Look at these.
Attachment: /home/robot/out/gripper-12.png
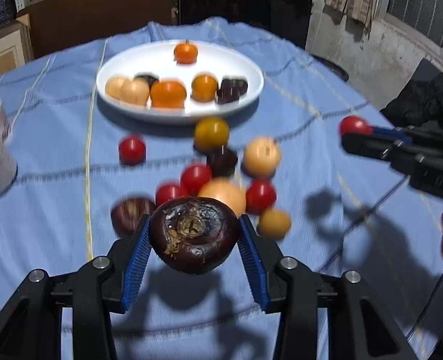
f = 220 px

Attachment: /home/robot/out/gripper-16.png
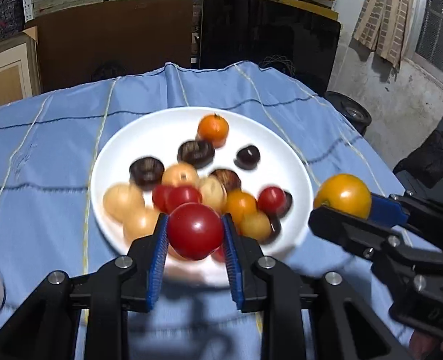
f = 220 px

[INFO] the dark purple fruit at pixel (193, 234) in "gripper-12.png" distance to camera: 10.5cm.
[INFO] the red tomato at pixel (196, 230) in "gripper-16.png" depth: 10.3cm.
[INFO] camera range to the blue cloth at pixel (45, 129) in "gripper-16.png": 29.5cm.
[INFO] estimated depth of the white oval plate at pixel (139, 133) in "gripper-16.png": 28.3cm.
